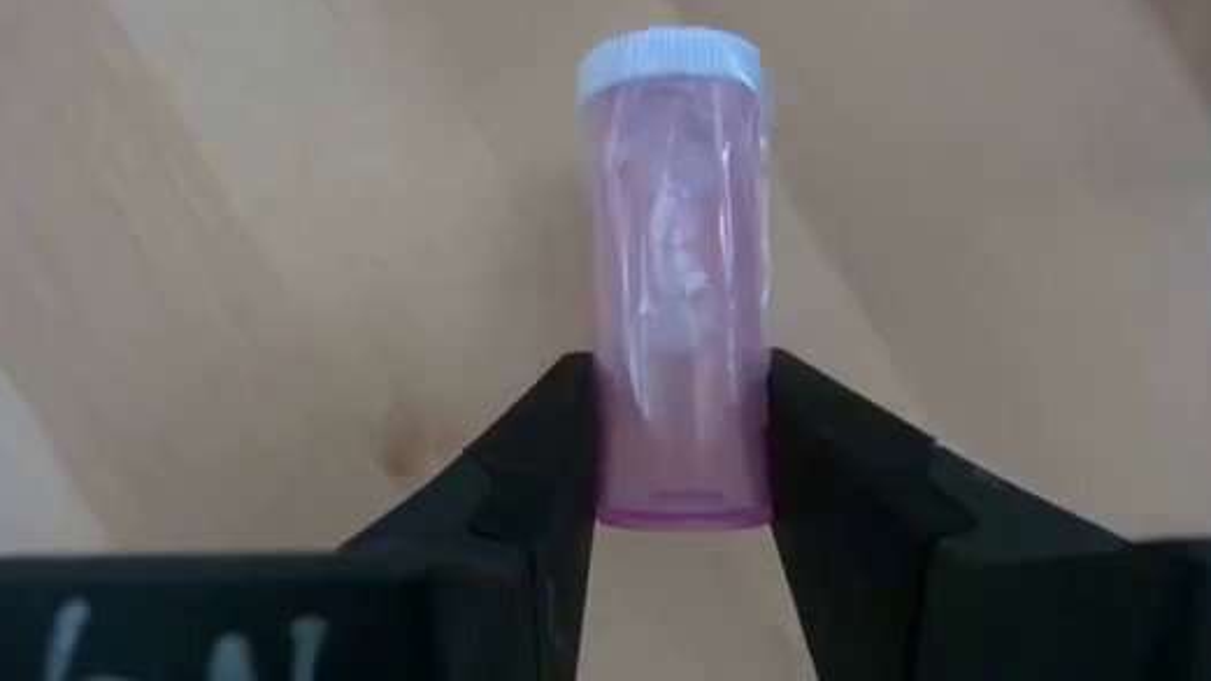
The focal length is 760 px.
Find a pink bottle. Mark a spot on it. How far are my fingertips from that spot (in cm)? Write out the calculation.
Where the fingertips would meet: at (685, 387), depth ~ 10.9 cm
Pink bottle: at (677, 287), depth ~ 9.3 cm
Forward = object depth - fingertip depth = 9.3 - 10.9 = -1.6 cm
Right of the fingertips ~ -0.2 cm
Down from the fingertips ~ -1.5 cm
Total distance = sqrt(forward**2 + right**2 + down**2) = sqrt((-1.6)**2 + (-0.2)**2 + (-1.5)**2) = 2.2 cm
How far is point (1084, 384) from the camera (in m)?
0.156
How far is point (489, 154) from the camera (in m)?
0.147
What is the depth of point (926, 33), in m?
0.159
